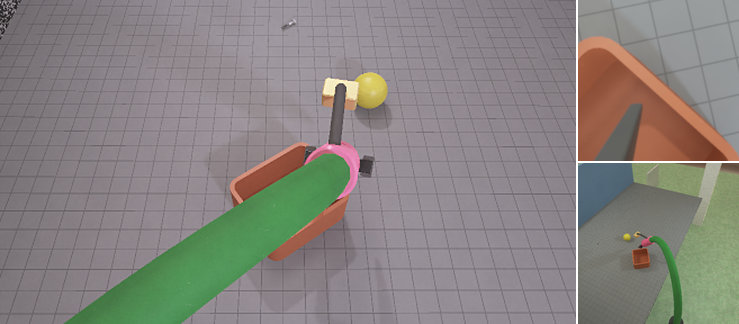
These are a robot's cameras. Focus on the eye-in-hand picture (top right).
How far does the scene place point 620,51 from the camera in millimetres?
151

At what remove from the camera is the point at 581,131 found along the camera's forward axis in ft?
0.709

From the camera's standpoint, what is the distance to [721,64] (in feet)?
0.694

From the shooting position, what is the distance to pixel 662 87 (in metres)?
0.148

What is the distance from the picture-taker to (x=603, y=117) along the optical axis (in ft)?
0.705

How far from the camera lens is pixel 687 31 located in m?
0.215
